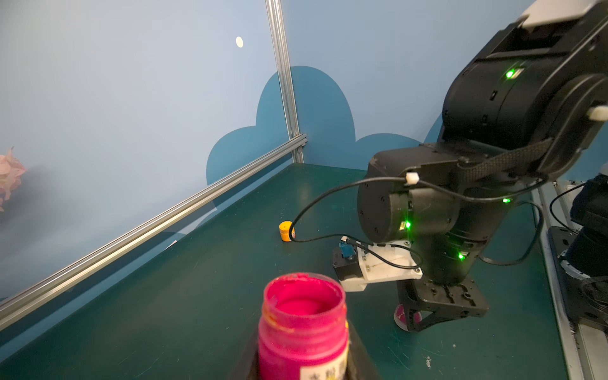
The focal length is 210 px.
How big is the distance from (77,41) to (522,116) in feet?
2.060

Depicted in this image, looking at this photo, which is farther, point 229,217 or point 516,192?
point 229,217

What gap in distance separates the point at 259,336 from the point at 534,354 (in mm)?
372

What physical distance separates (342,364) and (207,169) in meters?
0.628

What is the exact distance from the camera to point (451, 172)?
16.2cm

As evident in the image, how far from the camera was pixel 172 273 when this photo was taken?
45.2 cm

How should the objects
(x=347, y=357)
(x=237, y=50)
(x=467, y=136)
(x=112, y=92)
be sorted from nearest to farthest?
(x=347, y=357) → (x=467, y=136) → (x=112, y=92) → (x=237, y=50)

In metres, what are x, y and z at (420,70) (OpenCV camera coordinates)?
(0.306, -0.325, 0.540)

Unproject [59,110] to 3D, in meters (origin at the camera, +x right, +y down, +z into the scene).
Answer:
(-0.425, -0.160, 0.376)

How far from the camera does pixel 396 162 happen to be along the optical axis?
17.4 cm

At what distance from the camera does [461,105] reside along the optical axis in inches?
7.15

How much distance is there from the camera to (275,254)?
1.485ft

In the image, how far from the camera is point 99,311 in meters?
0.401

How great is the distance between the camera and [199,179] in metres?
0.600

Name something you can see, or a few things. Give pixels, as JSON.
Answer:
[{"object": "pink jar", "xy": [303, 325]}]

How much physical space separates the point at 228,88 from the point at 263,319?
667mm

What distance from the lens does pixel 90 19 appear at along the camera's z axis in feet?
1.249
